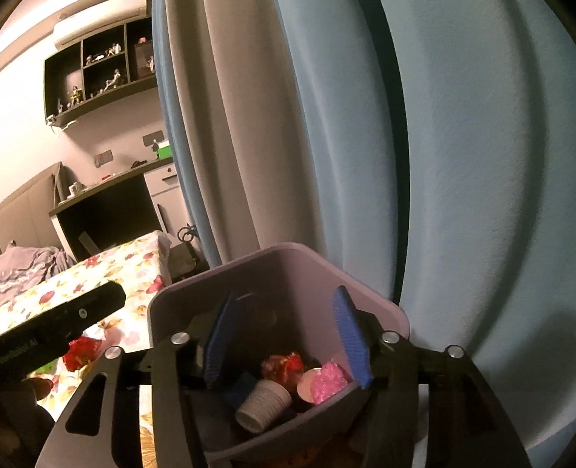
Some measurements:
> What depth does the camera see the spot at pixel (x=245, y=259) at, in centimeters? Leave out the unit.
32.8
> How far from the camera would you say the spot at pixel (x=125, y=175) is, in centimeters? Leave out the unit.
108.8
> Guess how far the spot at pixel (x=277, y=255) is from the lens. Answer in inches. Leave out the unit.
13.7
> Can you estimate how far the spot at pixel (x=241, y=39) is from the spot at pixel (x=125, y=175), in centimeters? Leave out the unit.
124.0
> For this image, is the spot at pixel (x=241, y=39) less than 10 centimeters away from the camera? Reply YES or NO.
NO
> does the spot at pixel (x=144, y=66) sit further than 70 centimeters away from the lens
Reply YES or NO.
YES
